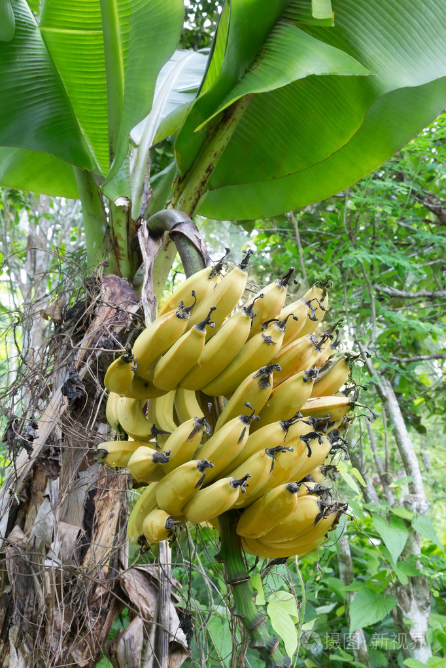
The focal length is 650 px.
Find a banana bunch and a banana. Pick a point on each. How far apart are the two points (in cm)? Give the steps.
Banana bunch: at (234, 413), depth ≈ 94.3 cm
Banana: at (220, 349), depth ≈ 93.6 cm
Gap across the image ≈ 9.6 cm
Depth gap = 94.3 - 93.6 = 0.7 cm
Distance = sqrt(gap across the image^2 + depth gap^2) = sqrt(9.6^2 + 0.7^2) = 9.6 cm
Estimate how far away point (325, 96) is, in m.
1.367
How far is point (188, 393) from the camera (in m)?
1.005
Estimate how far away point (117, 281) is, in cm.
131.4
